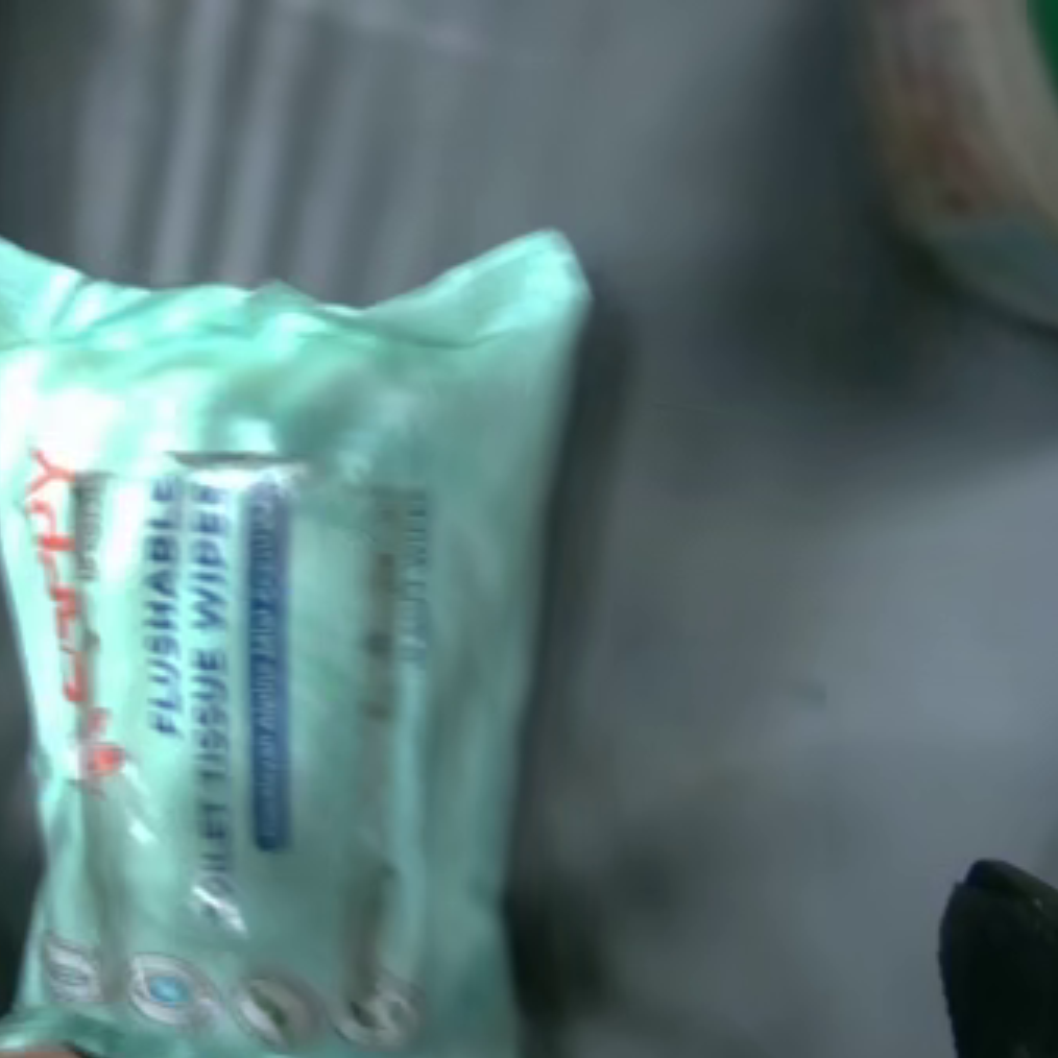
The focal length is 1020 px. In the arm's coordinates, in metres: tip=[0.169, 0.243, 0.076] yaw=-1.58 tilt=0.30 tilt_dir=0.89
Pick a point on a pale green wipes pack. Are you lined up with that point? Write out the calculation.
Pale green wipes pack: at (270, 455)
Spot straight below the gripper: (494, 746)
Offset right in the picture ≈ -0.025 m
Offset up in the picture ≈ 0.039 m
Picture right, in the arm's axes = (cos(yaw), sin(yaw)) = (cos(-1.58), sin(-1.58)) = (-0.009, -1.000)
Picture up, in the arm's axes = (-sin(yaw), cos(yaw)) = (1.000, -0.009)
Move = offset right * picture right + offset up * picture up = -0.025 * (-0.009, -1.000) + 0.039 * (1.000, -0.009) = (0.039, 0.025) m
Goal = tip + move = (0.169, 0.243) + (0.039, 0.025) = (0.208, 0.268) m
Distance to move = sqrt(0.039^2 + 0.025^2) = 0.046 m
Lined up (within 0.02 m)? 0.046 >= 0.02, so no
